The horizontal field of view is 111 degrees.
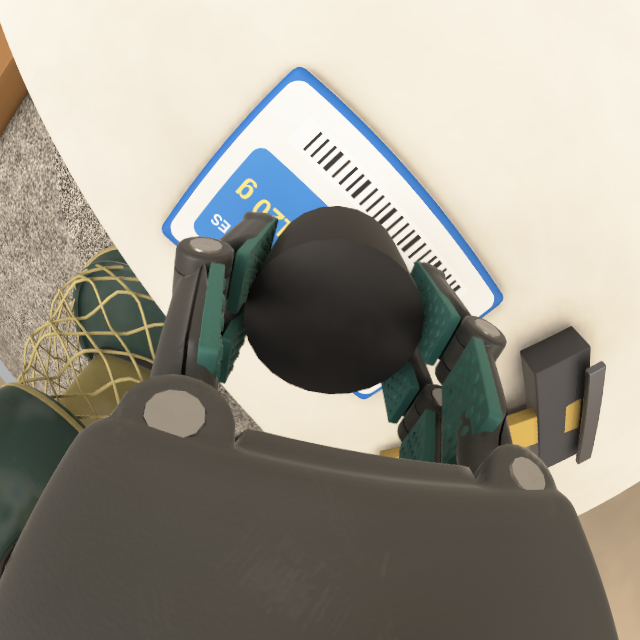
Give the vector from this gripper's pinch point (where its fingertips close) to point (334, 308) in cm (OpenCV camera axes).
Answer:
(0.0, 0.1, -2.8)

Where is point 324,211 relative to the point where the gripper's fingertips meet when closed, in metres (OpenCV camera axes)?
(-0.002, -0.039, -0.001)

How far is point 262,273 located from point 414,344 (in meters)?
0.06

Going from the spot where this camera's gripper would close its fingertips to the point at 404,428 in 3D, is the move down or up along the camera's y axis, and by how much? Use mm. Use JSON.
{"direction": "down", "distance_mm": 44}

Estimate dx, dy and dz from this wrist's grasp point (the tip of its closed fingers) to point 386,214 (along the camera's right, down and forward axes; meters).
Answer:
(0.038, -0.062, 0.069)

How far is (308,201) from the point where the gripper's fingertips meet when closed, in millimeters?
98

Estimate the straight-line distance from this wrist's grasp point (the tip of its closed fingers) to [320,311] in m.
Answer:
0.03

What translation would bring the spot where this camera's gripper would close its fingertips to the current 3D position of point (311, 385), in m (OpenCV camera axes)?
(-0.007, 0.028, -0.009)

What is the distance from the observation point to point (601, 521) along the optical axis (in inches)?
41.17

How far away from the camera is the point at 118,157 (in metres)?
0.19

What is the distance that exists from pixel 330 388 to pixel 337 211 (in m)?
0.07

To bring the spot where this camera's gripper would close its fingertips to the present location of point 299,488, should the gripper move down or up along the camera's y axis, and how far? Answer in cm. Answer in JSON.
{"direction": "down", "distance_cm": 2.3}

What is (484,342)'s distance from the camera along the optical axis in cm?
8.7

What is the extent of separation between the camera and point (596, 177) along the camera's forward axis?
17.7cm

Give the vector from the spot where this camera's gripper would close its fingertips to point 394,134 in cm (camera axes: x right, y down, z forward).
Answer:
(4.3, -11.3, 5.5)

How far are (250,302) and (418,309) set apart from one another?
54 mm

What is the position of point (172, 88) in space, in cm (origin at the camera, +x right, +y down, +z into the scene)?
(-10.0, -15.7, 17.0)

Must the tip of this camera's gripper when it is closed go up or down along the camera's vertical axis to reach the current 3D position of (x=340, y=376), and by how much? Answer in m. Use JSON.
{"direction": "down", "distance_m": 0.024}

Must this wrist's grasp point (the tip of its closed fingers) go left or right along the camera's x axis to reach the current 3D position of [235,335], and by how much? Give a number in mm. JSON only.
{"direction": "left", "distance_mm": 32}

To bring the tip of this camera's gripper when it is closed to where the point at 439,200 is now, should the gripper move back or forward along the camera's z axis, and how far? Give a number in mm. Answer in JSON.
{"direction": "forward", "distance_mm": 74}
